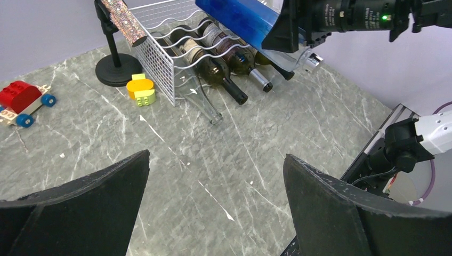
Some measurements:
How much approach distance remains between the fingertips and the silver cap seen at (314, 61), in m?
Along the tool axis, the silver cap seen at (314, 61) sits beyond the tool tip by 0.269 metres.
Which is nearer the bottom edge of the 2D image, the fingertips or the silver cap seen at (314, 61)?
The fingertips are nearer the bottom of the 2D image than the silver cap seen at (314, 61).
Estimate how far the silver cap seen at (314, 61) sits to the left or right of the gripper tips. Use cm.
Laterally, the silver cap seen at (314, 61) lies away from the gripper tips by 16.1 centimetres to the right.
